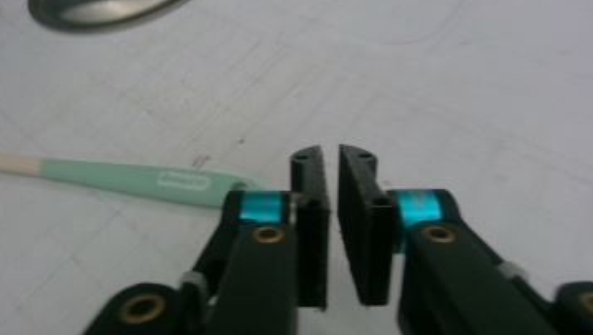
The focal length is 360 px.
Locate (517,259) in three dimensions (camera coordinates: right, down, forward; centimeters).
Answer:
(7.8, 3.3, 12.8)

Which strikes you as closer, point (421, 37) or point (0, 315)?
point (0, 315)

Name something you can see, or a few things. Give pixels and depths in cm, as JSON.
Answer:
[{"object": "brush handle", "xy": [140, 183], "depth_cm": 15.6}]

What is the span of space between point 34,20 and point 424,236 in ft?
0.988

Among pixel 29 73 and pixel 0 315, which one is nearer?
pixel 0 315

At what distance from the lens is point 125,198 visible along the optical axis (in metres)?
0.159

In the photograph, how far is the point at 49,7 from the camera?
251mm

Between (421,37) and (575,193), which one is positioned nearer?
(575,193)

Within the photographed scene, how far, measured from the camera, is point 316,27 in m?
0.212

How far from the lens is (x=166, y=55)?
0.212 metres

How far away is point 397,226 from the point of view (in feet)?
0.248

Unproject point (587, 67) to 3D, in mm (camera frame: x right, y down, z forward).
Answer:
(140, -49, 174)

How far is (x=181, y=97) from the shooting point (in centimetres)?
19.1

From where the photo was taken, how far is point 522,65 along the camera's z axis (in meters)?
0.179

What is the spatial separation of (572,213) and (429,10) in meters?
0.134

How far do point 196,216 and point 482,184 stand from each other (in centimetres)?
11.7

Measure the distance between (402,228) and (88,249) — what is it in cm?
13.0

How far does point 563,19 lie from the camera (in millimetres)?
195
